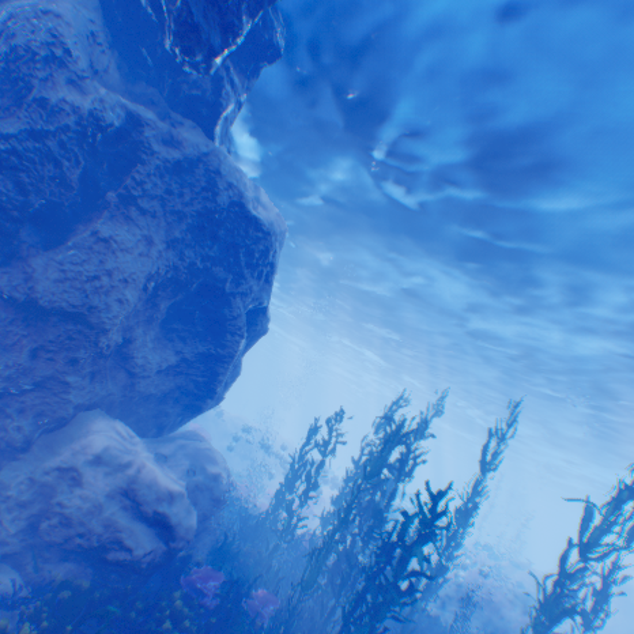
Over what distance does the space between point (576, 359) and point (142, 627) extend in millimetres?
17743

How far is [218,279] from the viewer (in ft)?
35.6

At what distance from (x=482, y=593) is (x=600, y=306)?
2111 cm

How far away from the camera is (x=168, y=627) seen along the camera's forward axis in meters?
7.59

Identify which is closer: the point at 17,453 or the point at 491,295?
the point at 17,453

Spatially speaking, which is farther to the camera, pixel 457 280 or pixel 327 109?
pixel 457 280

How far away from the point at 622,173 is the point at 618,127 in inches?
46.4

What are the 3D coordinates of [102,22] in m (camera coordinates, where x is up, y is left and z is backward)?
(5.69, 4.23, -8.99)

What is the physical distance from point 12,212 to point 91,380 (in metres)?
3.51

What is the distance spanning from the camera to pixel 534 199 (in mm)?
11254

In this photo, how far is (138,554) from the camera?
25.8ft

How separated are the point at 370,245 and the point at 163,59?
10.5 m

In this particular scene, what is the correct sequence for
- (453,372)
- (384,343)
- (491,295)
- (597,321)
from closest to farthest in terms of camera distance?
(597,321), (491,295), (453,372), (384,343)

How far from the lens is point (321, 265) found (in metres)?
23.3

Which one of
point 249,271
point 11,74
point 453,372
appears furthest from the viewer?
point 453,372

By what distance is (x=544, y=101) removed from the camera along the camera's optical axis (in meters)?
8.86

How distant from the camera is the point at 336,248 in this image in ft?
66.2

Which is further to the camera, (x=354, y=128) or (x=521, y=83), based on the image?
(x=354, y=128)

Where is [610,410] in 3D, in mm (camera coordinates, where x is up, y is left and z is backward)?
(-4555, -13852, -21055)

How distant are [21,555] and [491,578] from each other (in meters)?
30.4

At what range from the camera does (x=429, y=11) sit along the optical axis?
8.46 metres

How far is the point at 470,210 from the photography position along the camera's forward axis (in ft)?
42.3

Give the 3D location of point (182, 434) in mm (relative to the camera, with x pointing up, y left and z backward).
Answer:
(-3586, 4061, -12601)
